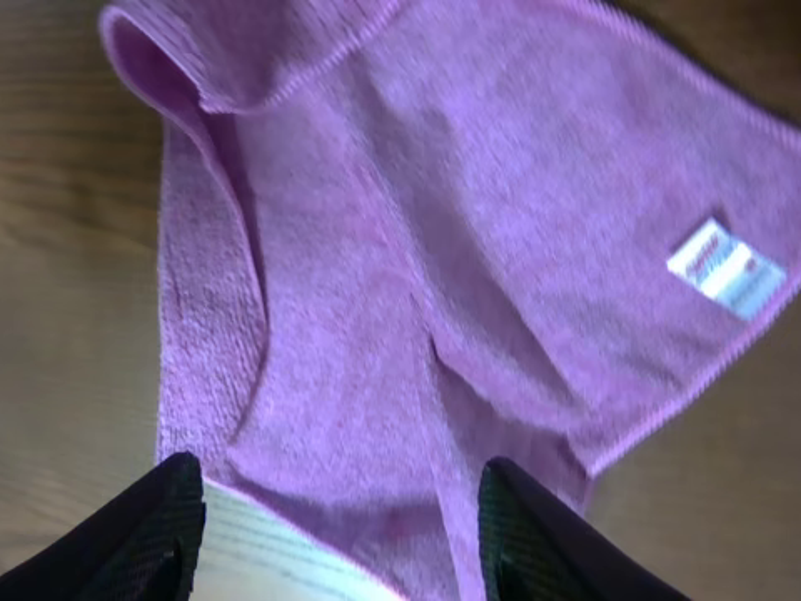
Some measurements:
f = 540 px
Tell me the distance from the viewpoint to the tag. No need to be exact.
Around 19 cm.
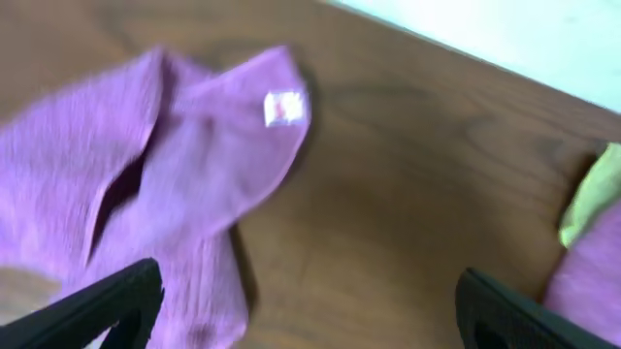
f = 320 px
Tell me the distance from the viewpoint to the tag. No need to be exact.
Around 27 cm.
